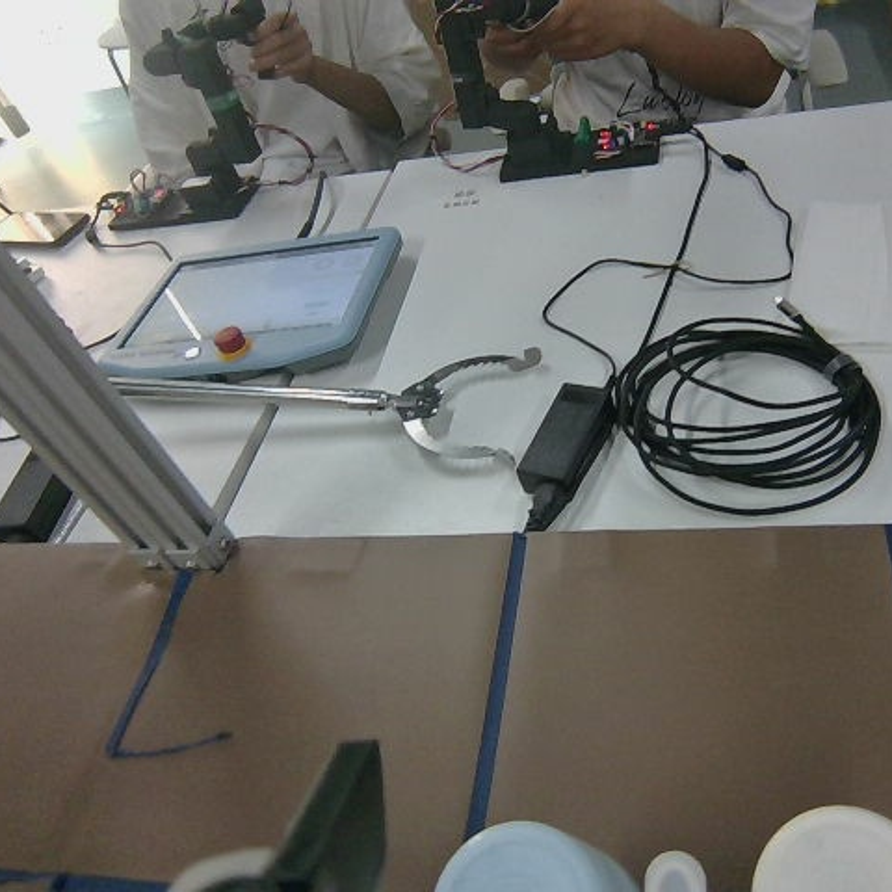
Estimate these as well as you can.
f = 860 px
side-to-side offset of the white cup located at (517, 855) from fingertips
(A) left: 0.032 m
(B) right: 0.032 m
A
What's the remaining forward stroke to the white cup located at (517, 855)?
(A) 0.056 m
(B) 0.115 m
B
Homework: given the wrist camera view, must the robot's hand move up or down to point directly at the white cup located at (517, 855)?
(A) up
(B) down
B
